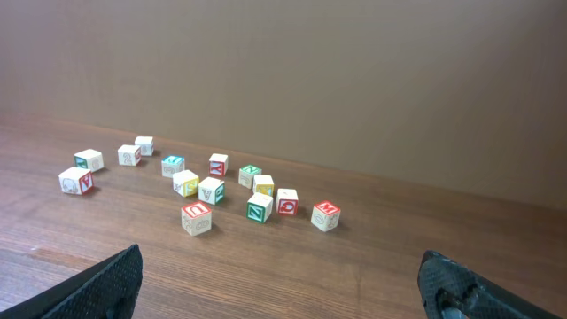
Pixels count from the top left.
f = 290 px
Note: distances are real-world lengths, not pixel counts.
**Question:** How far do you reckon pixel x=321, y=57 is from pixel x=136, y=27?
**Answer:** 0.382 m

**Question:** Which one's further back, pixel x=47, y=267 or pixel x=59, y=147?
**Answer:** pixel x=59, y=147

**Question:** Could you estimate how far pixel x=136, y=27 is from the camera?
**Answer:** 0.586 m

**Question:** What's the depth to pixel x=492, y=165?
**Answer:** 0.576 m

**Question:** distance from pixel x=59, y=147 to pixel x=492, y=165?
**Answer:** 0.866 m

